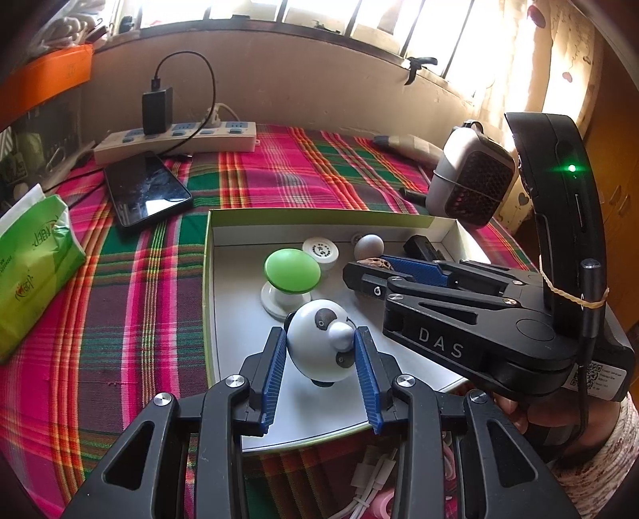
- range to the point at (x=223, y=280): 15.8 cm
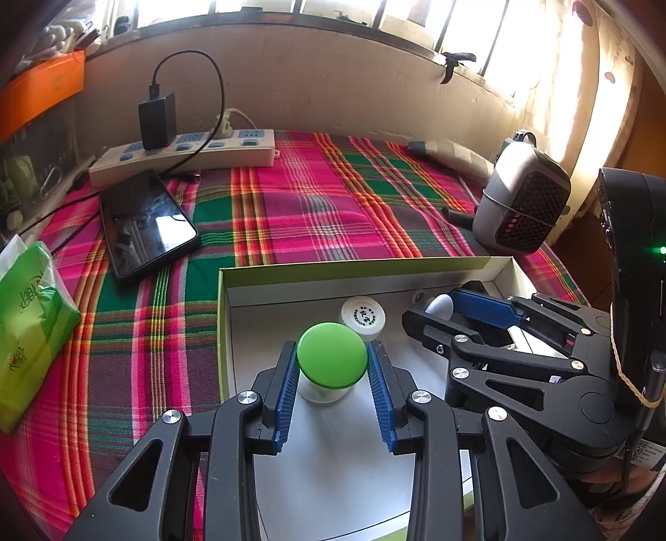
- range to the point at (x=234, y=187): 23.2 cm
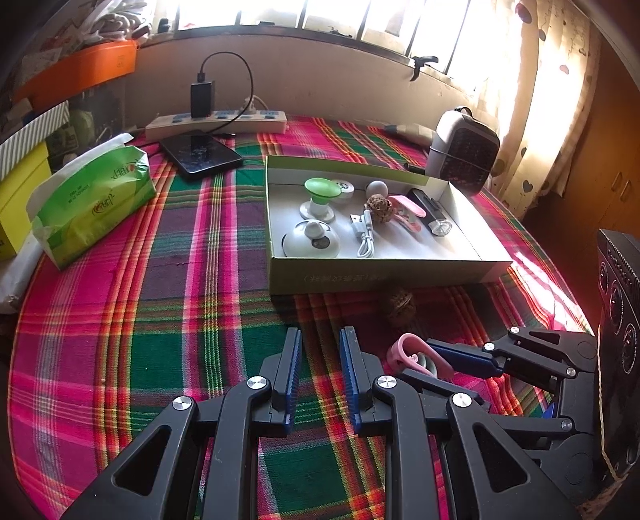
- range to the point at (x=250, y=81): 40.8 cm
